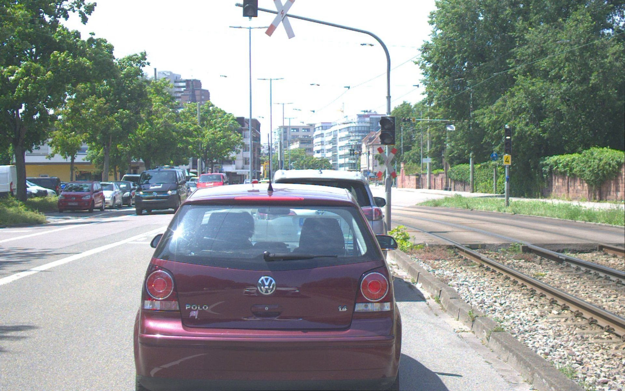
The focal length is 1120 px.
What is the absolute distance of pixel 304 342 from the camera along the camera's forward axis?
6227mm

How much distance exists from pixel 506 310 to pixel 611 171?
4201cm

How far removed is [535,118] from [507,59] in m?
5.82

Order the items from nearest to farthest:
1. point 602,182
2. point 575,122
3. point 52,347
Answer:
point 52,347 < point 602,182 < point 575,122

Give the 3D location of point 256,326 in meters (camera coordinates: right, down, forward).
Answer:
(-0.30, 0.75, 6.25)

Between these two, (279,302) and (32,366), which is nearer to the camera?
(279,302)

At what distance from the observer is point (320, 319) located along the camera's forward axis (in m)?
6.31

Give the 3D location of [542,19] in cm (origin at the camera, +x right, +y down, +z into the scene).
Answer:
(1451, -1070, 6974)

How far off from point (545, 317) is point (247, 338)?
702 cm

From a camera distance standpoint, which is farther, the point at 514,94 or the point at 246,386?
the point at 514,94

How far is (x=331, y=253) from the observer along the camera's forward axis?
6.65 metres

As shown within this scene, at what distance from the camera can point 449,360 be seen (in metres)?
9.52

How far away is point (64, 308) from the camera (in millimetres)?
12778

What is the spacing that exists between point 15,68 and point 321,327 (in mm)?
42326

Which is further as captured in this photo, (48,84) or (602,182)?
(602,182)

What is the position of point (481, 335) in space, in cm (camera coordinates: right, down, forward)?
(172, 143, 1117)

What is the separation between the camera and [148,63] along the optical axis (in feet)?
235

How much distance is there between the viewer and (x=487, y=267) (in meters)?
19.4

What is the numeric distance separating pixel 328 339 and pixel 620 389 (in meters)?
2.97

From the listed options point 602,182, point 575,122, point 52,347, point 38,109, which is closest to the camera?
point 52,347

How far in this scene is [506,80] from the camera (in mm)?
71916

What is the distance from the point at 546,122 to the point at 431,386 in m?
65.0

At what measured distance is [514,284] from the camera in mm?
16221
